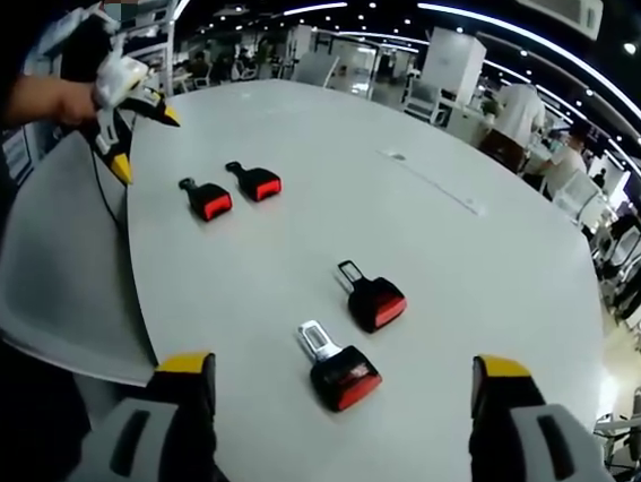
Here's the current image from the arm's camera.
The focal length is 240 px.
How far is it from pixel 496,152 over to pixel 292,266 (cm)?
275.6 cm
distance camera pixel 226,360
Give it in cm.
19.0 cm
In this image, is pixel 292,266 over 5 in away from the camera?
yes
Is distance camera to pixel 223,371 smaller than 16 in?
yes
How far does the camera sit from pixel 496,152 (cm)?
195.8 cm
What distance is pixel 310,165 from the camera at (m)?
0.467 m
